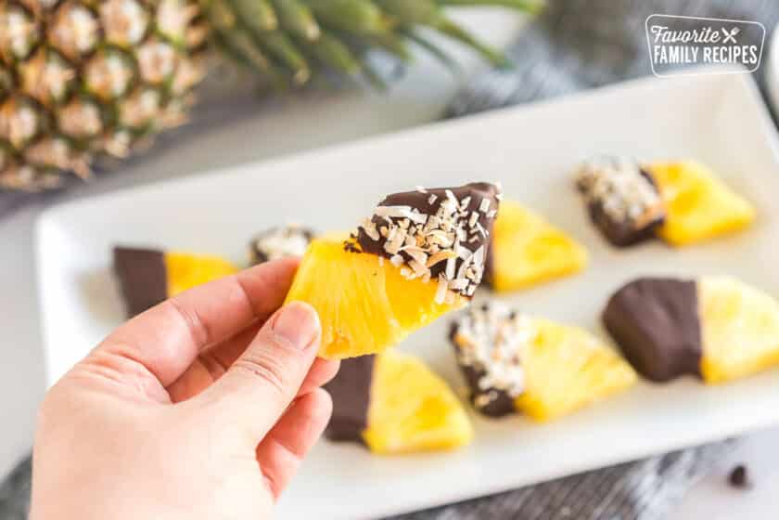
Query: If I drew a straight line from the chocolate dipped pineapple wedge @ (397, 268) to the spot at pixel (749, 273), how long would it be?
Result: about 0.236 meters
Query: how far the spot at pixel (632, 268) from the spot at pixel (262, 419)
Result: about 0.249 meters
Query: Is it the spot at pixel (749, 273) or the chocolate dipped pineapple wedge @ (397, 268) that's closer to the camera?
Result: the chocolate dipped pineapple wedge @ (397, 268)
